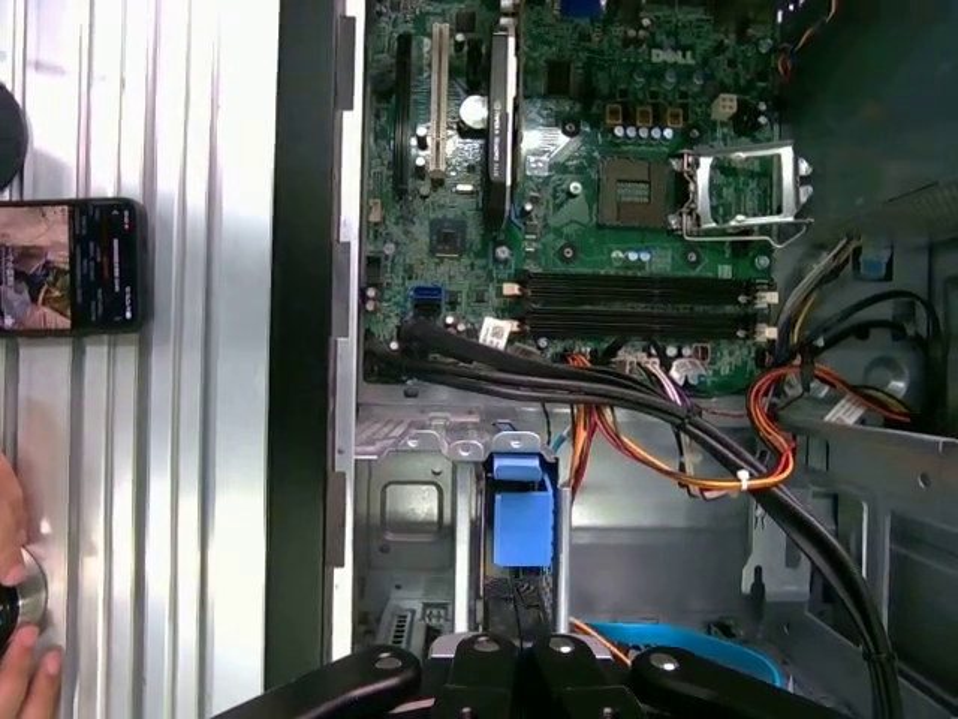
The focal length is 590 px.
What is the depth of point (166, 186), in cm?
35.7
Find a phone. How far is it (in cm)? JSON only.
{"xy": [75, 265], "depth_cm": 34.2}
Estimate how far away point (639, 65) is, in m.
0.352
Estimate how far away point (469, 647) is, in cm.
11.1
